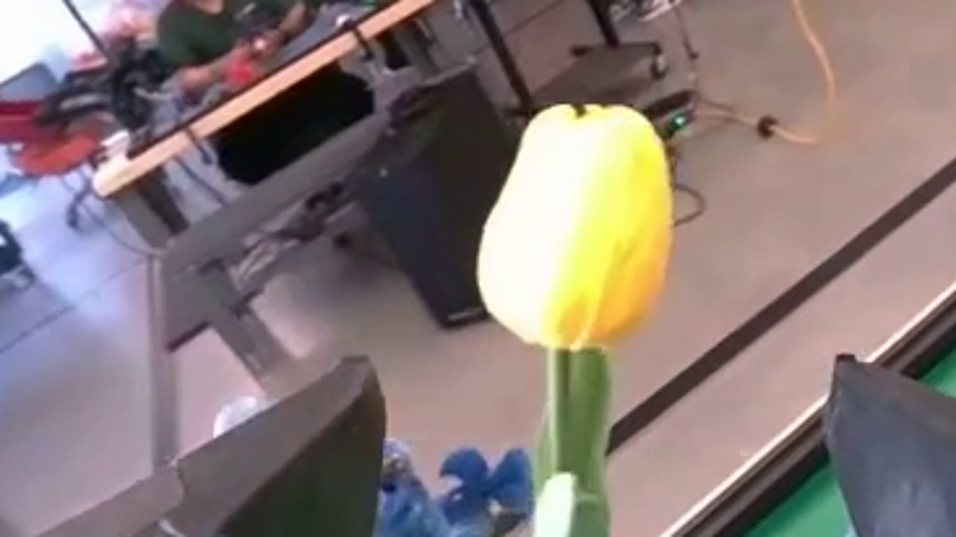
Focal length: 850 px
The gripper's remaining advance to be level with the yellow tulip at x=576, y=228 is 1.4 in.
